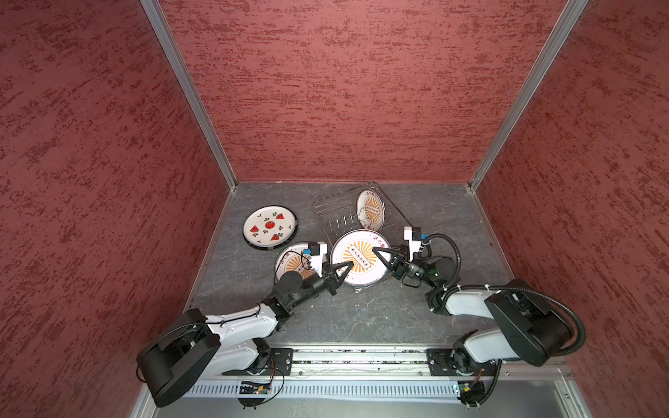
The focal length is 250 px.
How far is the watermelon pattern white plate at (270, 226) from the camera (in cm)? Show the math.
Opposite edges: (243, 233), (297, 218)
Real size: about 22.2 cm
Size in the image = sqrt((297 - 243)^2 + (233 - 218)^2) = 56 px
Distance = focal length * real size / size in the image = 250 * 22.2 / 56 = 99.1 cm
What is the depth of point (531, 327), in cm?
45.3
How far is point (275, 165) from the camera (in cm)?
120.6
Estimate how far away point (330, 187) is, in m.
1.234
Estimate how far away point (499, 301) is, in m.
0.476
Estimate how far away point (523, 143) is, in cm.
96.5
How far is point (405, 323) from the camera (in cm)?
83.1
